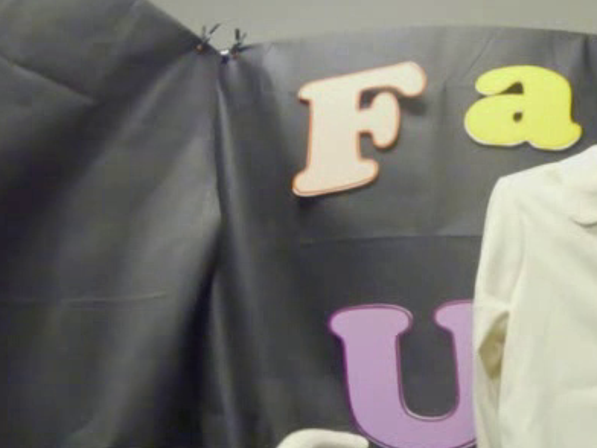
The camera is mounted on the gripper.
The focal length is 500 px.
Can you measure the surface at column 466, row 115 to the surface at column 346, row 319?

Estimated: 0.540 meters.

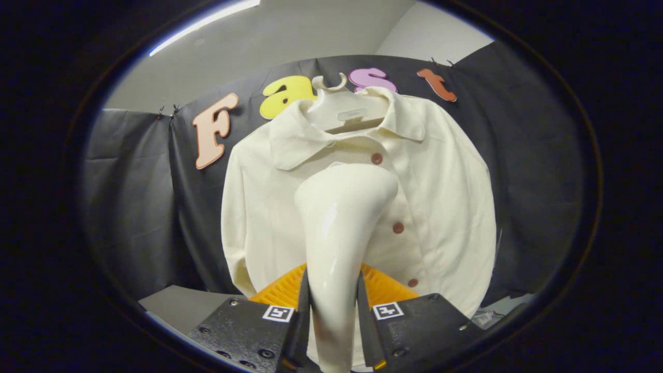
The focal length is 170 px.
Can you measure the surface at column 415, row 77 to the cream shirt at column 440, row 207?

Estimated: 0.869 meters.

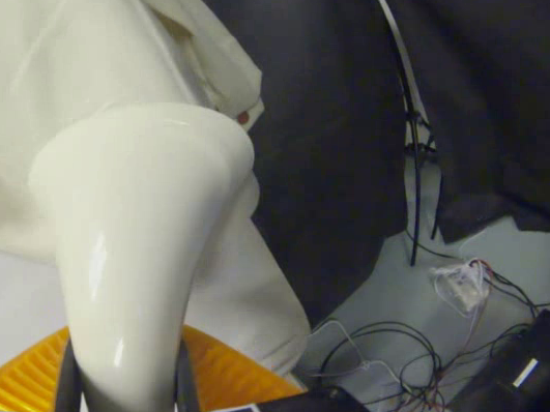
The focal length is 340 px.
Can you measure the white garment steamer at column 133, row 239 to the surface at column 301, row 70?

Estimated: 0.518 meters.

